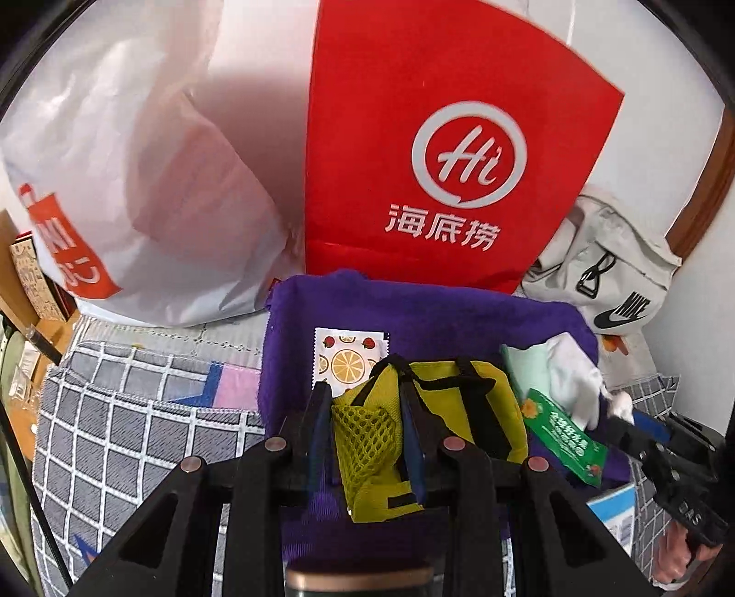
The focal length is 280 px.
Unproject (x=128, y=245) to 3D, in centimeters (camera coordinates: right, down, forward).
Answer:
(-12.5, -4.0, 10.8)

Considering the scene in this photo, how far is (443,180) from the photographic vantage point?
7.00 inches

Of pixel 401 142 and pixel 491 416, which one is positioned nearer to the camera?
pixel 491 416

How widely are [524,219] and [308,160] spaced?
17.8 centimetres

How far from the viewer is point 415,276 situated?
0.258 metres

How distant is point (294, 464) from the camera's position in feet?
0.236

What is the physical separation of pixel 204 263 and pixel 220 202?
0.140 feet

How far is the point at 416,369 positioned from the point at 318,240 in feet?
0.500

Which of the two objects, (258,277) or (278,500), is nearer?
(278,500)

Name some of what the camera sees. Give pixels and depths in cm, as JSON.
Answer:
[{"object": "fruit packet", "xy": [347, 361], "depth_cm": 22.4}, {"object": "green packet", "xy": [563, 441], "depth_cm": 19.4}, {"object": "white plastic bag", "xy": [138, 184], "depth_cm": 9.0}, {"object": "checked cover", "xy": [138, 436], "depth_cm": 15.7}]

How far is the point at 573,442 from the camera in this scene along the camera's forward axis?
0.633ft

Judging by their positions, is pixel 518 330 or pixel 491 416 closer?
pixel 491 416

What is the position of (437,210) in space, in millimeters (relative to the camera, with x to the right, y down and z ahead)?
(57, -84, 199)

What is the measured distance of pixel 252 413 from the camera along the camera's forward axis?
192 mm

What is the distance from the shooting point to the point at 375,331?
0.244 metres

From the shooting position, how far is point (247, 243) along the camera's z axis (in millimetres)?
196

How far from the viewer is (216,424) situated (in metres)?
0.181

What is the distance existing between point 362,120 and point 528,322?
251mm
